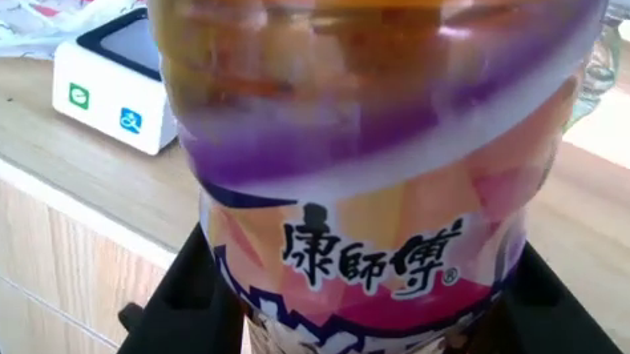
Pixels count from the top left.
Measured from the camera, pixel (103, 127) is 33.7 cm away.
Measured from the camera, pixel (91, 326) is 36.0 cm away.
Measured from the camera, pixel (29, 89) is 37.3 cm away.
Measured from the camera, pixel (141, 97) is 31.9 cm away.
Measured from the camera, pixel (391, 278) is 6.7 cm away.
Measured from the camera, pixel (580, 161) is 56.8 cm away.
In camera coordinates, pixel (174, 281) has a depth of 8.5 cm.
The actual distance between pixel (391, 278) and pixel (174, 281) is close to 4.4 cm.
